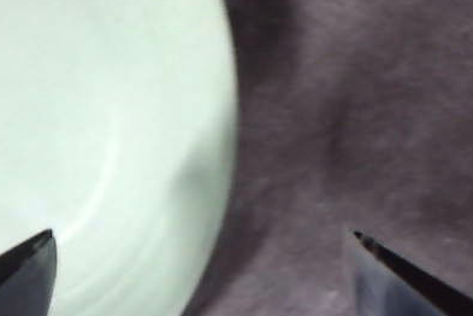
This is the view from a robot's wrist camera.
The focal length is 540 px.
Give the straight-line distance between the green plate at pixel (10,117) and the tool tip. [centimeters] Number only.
9.1

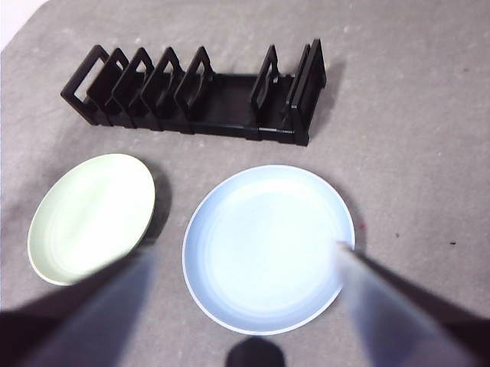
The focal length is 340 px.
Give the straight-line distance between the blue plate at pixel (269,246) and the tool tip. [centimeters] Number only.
28.2

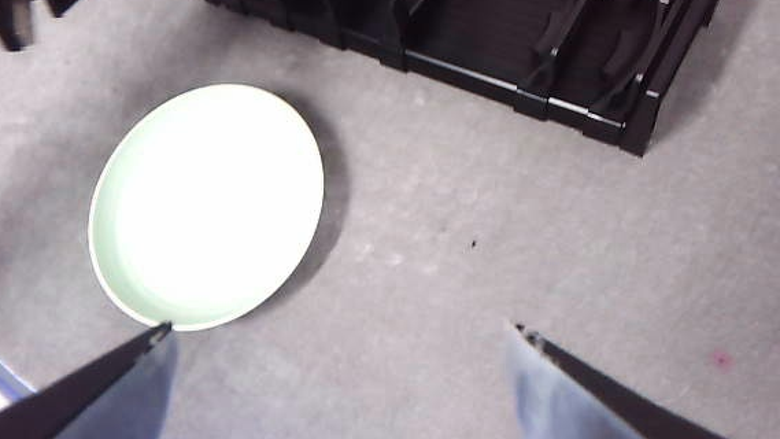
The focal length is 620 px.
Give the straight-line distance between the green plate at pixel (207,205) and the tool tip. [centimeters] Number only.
38.6

